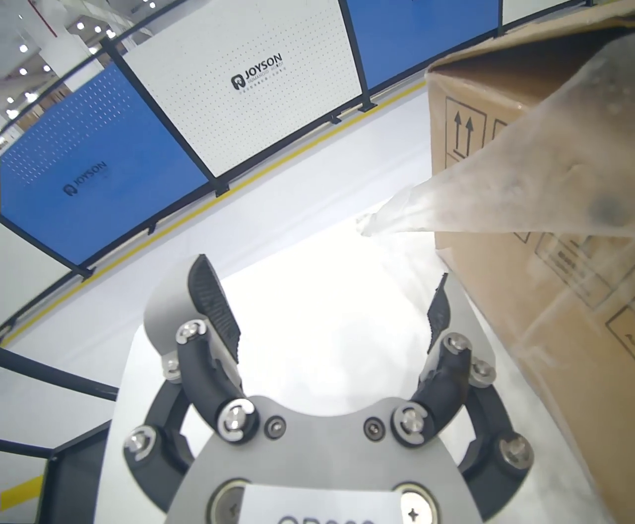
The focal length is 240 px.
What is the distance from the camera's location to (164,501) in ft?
0.181

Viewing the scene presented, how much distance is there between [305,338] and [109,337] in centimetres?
169.9

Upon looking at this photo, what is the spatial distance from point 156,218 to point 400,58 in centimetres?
245.3

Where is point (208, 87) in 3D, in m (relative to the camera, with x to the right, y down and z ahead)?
(-0.799, -1.216, 1.579)

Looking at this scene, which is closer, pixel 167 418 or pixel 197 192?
pixel 167 418

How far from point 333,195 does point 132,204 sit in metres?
1.596

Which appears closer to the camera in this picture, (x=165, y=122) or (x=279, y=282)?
(x=279, y=282)

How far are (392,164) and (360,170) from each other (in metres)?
0.197

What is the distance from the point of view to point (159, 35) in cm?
131.5

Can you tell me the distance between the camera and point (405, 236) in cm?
27.0

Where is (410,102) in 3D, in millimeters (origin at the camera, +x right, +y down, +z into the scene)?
(692, -1280, 1849)

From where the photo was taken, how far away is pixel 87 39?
120.5 centimetres

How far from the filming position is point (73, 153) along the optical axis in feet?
4.728

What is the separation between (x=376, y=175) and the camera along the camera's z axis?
4.655ft

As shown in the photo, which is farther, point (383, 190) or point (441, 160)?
point (383, 190)

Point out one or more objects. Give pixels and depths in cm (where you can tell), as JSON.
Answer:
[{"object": "clear tape strip", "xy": [496, 208]}, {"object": "box", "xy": [466, 98], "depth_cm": 10.7}]

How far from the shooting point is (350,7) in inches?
62.05

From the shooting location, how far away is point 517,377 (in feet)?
0.526
